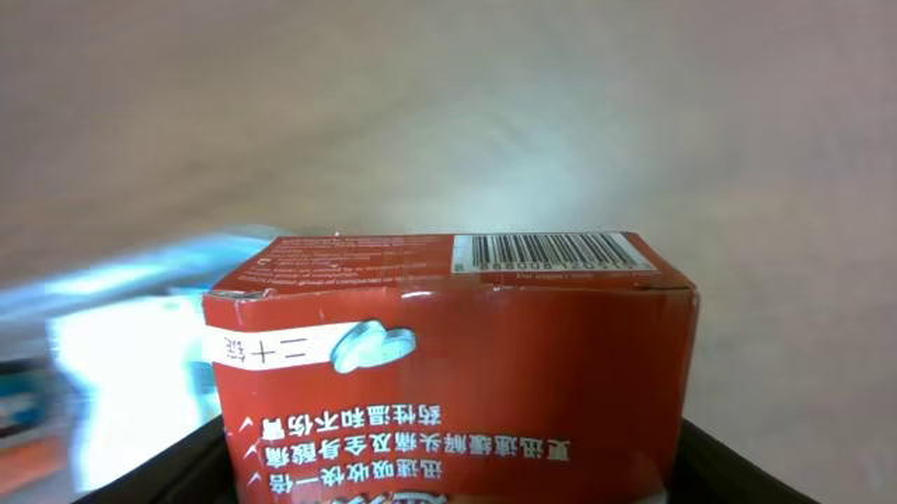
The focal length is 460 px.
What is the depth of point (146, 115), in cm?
33.9
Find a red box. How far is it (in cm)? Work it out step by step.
Pixel: (449, 367)
Endpoints: (215, 367), (688, 367)
Span in the image = 688 - 215 = 473 px
Actual span ≈ 7.0 cm
Depth = focal length · actual span / span in the image = 460 · 7.0 / 473 = 6.8 cm
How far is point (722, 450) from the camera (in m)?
0.067
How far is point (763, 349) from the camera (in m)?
0.245
